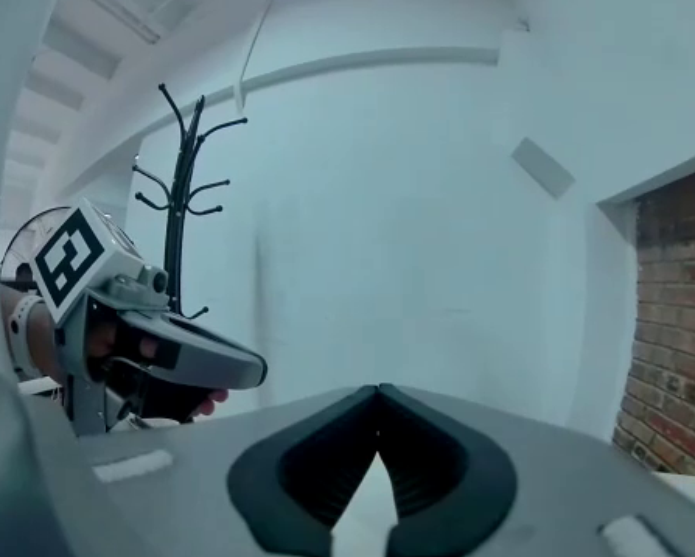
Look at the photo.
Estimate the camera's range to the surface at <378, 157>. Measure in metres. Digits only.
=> 0.837
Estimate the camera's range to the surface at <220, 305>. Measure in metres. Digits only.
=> 1.051
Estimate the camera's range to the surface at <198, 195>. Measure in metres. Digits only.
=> 1.133
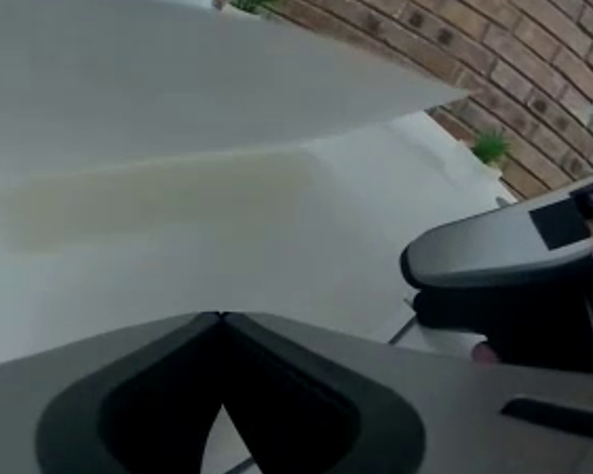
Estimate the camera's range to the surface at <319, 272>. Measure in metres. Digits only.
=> 0.198
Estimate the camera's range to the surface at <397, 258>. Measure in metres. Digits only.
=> 0.247
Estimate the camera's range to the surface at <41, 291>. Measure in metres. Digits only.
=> 0.111
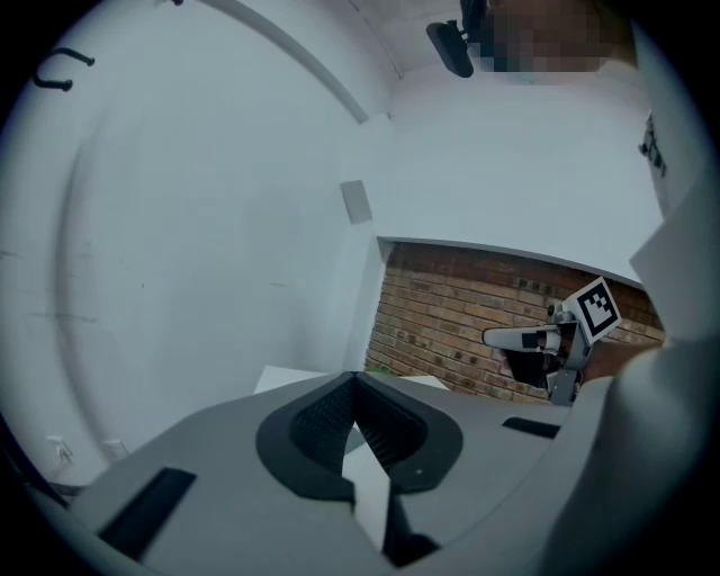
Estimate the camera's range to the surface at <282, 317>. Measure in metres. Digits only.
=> 0.708
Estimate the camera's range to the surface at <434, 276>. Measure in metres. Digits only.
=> 0.868
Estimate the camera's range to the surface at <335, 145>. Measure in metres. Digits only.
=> 0.741
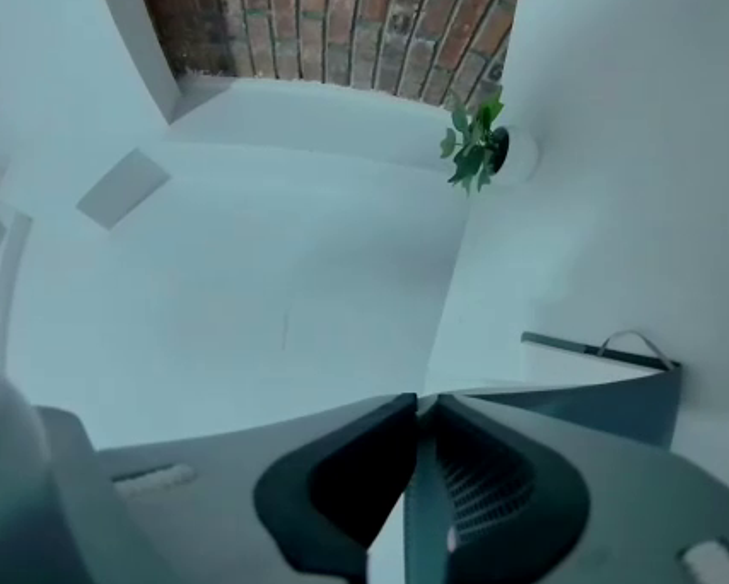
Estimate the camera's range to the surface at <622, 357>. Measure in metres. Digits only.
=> 0.112
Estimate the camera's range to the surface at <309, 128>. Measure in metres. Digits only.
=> 0.526
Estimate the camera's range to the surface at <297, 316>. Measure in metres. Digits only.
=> 0.603
